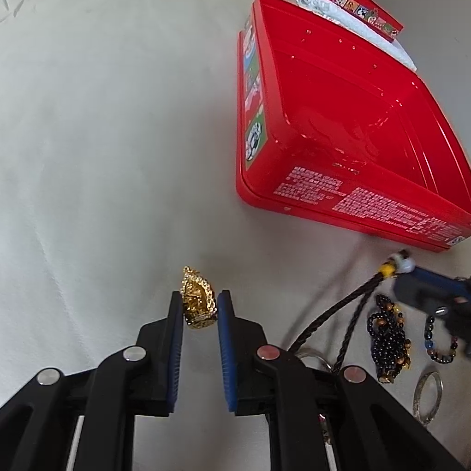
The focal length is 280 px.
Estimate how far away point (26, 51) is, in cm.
19.2
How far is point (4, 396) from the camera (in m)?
0.098
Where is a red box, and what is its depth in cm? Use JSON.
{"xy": [344, 138], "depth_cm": 23.9}
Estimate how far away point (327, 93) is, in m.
0.267
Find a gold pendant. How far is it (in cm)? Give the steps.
Location: (198, 296)
Edge pixels: (195, 270), (202, 327)
Apparent span = √((202 − 195)² + (327 − 270)²) = 57 px
Physical span ≈ 2.7 cm
Distance from the camera = focal length × physical span ÷ apparent span = 280 × 2.7 ÷ 57 = 13.3 cm
